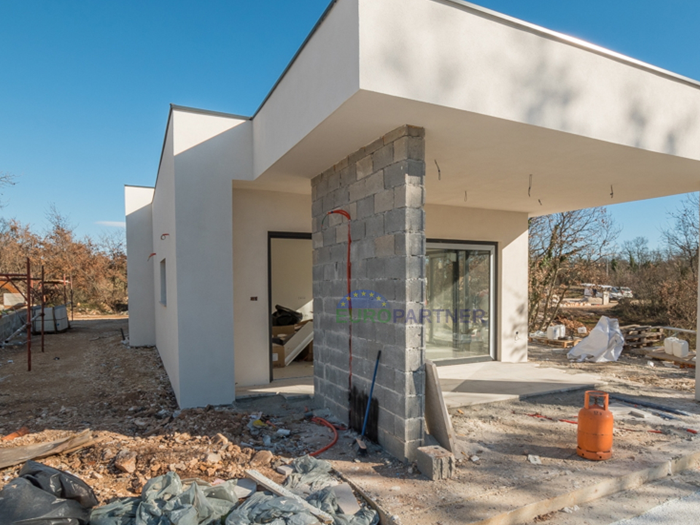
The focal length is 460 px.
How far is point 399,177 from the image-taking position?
3.75 metres

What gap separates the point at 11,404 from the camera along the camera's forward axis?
6.18 m

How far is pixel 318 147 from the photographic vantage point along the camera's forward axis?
4452 millimetres

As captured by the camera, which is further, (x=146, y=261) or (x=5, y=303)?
(x=5, y=303)

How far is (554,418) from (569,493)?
6.52ft

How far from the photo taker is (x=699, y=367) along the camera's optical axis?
200 inches

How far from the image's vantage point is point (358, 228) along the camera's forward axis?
4.47m

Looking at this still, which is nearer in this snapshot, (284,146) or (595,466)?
(595,466)

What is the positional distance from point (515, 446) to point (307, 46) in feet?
12.9

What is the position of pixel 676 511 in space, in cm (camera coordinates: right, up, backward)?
(225, -172, -273)

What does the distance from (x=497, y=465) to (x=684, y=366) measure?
6.61 meters

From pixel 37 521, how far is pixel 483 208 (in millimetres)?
7308

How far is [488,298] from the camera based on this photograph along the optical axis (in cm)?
826

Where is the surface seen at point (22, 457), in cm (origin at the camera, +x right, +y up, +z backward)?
(-263, -161, -397)

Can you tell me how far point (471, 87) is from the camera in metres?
3.36

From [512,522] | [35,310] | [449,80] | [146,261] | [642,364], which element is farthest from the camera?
[35,310]

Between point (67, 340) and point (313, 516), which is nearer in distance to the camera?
point (313, 516)

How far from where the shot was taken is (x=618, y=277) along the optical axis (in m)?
23.6

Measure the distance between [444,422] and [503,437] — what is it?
101 centimetres

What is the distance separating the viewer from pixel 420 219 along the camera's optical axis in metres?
3.70

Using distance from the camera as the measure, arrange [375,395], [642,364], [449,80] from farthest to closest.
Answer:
[642,364]
[375,395]
[449,80]

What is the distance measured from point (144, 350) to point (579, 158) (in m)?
9.86

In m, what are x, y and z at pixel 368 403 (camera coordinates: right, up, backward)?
(0.18, -1.31, -4.13)
